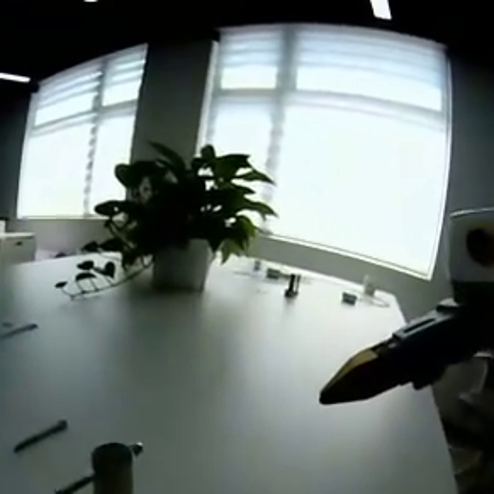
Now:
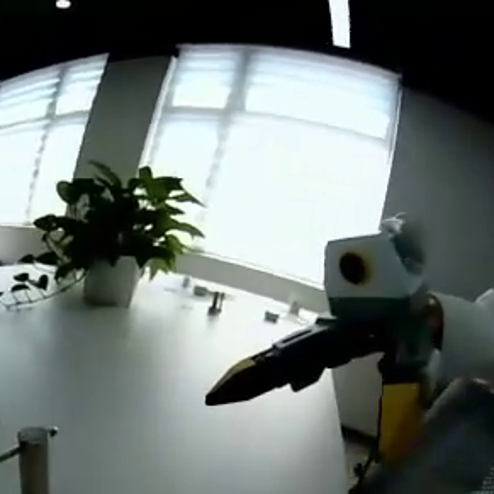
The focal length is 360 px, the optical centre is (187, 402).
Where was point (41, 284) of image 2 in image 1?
[107, 271]
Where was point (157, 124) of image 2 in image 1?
[208, 109]
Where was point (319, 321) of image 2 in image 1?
[441, 309]
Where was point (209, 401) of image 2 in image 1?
[324, 399]
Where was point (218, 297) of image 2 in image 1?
[294, 280]
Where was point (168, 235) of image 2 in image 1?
[239, 215]
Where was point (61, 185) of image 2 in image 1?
[120, 169]
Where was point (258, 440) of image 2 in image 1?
[361, 440]
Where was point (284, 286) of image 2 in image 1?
[356, 266]
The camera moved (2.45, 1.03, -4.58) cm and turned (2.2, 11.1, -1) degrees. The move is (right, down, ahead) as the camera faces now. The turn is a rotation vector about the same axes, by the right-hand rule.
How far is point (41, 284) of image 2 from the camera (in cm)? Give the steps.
Same point in image 1: (107, 271)
Lens distortion: too large to triangulate
Estimated depth: about 65.4 cm
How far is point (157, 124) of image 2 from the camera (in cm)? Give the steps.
Same point in image 1: (208, 109)
Lens distortion: too large to triangulate
Estimated depth: about 216.6 cm
